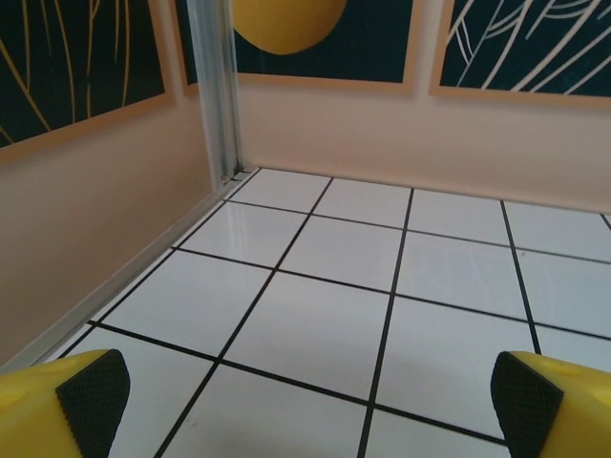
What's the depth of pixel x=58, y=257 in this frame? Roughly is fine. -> 32cm
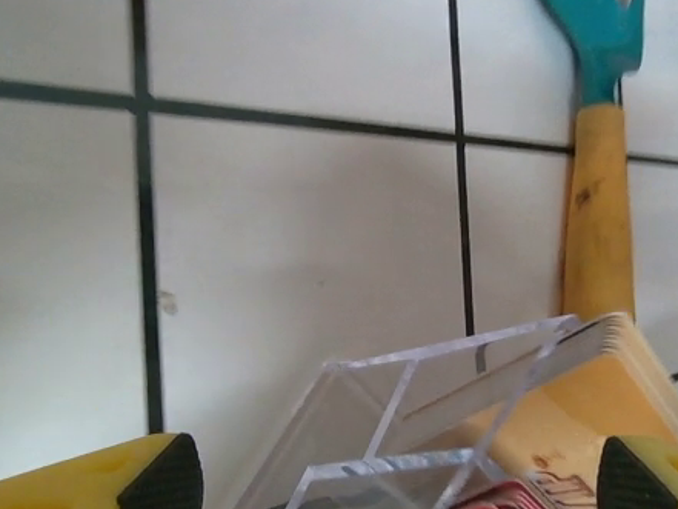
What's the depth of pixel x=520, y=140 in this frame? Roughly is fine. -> 21cm
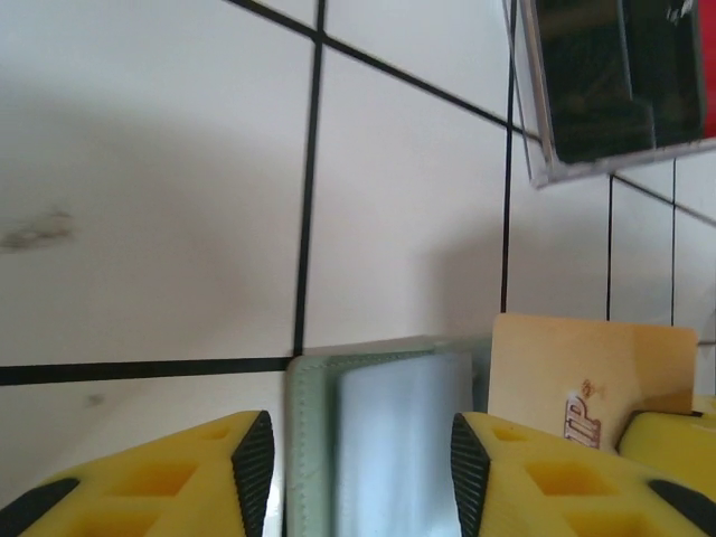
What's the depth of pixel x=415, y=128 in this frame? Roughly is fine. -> 16cm
